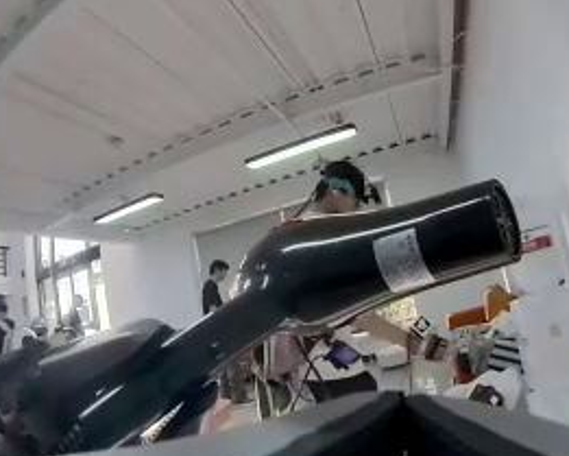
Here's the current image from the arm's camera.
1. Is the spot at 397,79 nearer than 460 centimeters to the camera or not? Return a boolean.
true
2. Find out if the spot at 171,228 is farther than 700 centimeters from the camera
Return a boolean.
false
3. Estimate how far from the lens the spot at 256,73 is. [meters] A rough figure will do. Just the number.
2.95
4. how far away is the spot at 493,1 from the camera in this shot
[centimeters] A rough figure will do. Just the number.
146
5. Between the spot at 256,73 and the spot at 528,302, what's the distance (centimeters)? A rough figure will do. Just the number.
285
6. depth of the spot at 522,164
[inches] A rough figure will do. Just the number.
67
